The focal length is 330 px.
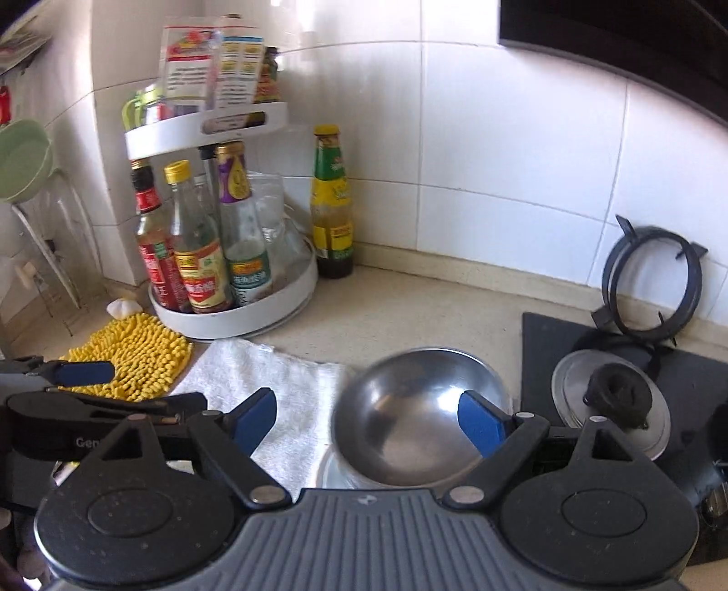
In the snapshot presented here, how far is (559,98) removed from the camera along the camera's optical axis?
1.190ft

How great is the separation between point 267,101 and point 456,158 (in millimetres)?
296

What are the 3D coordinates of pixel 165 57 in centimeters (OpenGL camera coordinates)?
(-20.8, 26.8, -22.7)

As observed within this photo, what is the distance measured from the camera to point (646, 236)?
1.200 feet

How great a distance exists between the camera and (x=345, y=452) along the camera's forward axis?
7.81 inches

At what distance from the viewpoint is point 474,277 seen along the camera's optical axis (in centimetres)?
57.3

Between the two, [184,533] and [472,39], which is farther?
[472,39]

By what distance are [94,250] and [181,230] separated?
26.2cm

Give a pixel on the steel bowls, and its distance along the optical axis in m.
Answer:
[416,411], 0.230 m

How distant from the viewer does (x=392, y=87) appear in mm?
445

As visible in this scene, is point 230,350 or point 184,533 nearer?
point 184,533

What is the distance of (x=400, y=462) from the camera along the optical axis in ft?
0.653

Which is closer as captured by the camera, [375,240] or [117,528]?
[117,528]

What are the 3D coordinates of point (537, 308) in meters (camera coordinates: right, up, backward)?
(0.292, 0.013, -0.525)

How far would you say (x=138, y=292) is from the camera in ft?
1.711

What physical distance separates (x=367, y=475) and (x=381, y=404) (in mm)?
63

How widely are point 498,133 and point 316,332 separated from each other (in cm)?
40.8

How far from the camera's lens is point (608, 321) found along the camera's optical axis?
45.4 cm
